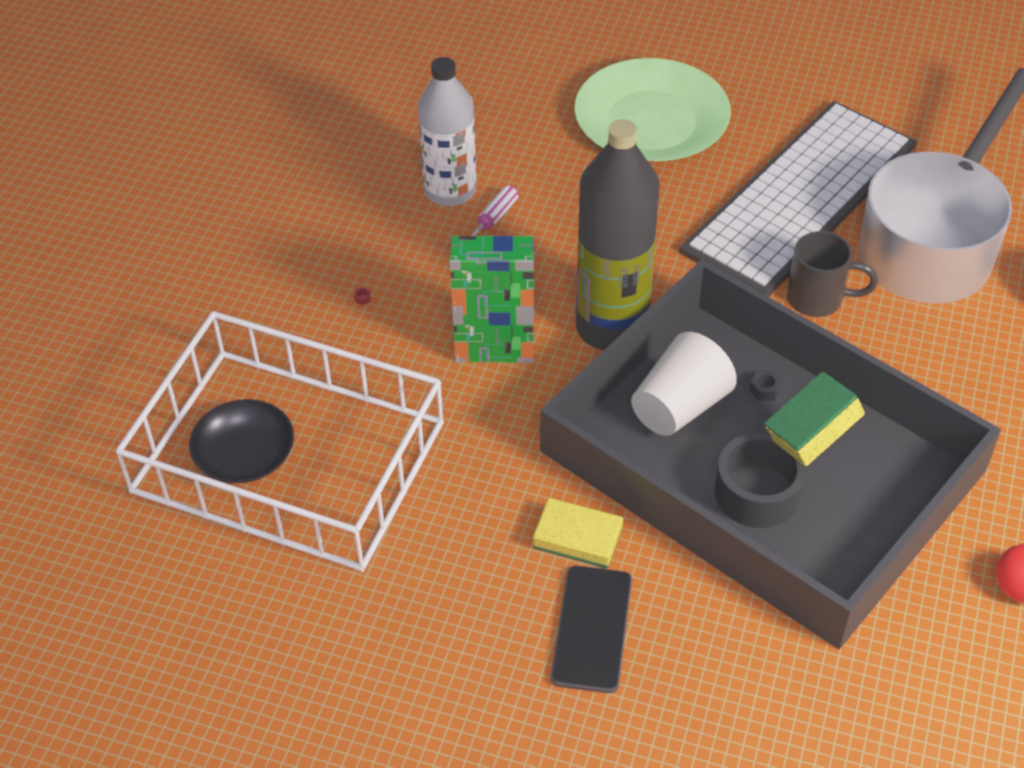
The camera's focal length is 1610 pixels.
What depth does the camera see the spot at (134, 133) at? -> 7.1 feet
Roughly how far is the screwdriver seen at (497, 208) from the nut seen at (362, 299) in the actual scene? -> 0.7 feet
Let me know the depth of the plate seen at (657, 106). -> 7.2 feet
